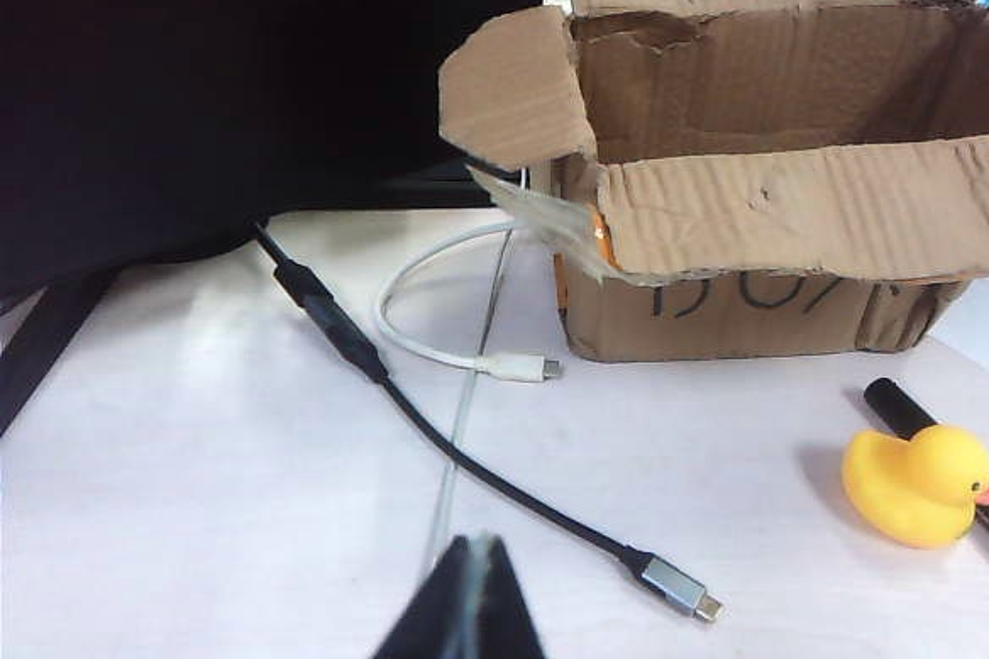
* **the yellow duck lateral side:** right
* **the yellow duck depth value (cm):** 27.8
